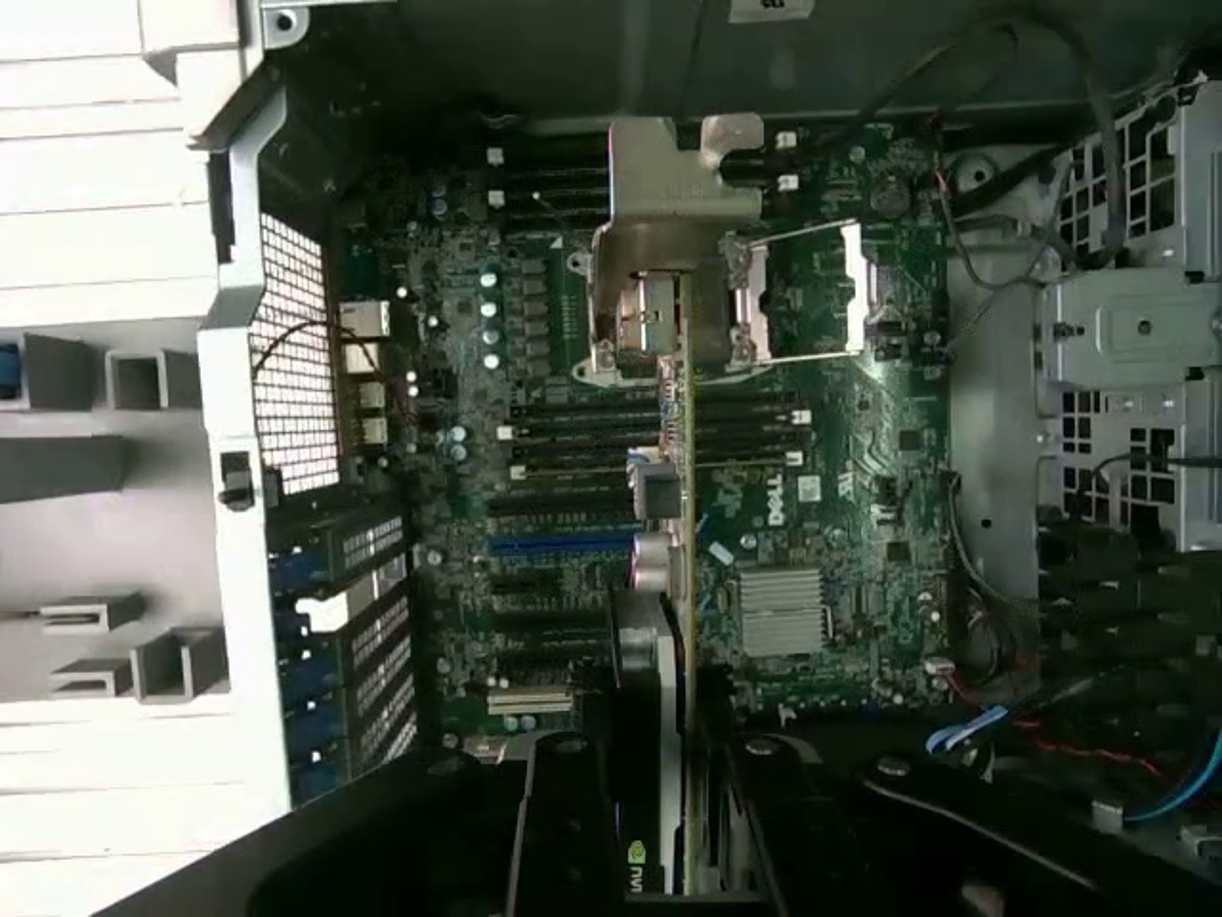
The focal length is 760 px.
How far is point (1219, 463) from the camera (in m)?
0.31
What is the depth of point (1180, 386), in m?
0.31
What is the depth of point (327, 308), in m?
0.35
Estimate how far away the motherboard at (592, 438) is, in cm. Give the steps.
Real size ≈ 29.0 cm
Edge pixels: (387, 454), (945, 411)
Apparent size = √((945 - 387)² + (454 - 411)²) = 560 px
Depth = focal length × real size / apparent size = 760 × 29.0 / 560 = 39.4 cm
